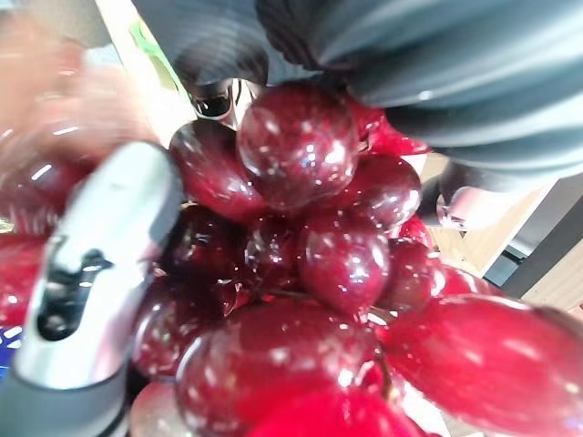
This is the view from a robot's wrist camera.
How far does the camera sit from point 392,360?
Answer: 7.2 cm, roughly.
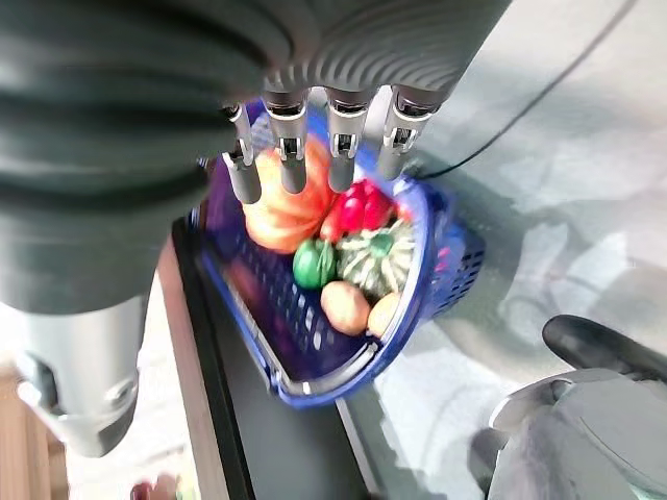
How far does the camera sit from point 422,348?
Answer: 69.6 cm, roughly.
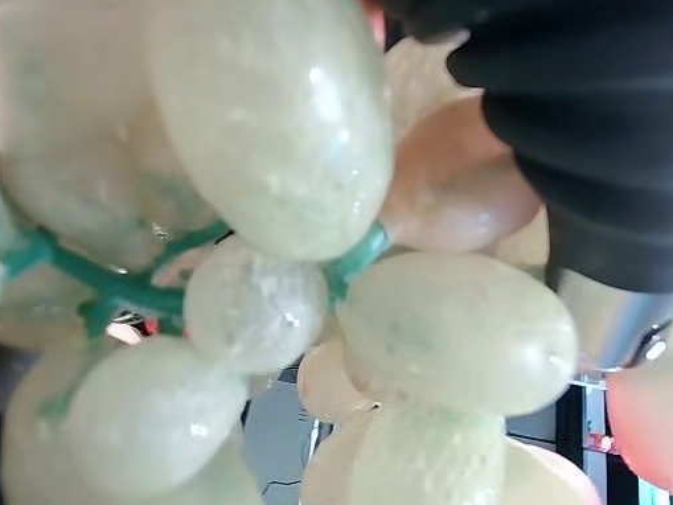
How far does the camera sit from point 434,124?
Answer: 6.9 cm, roughly.
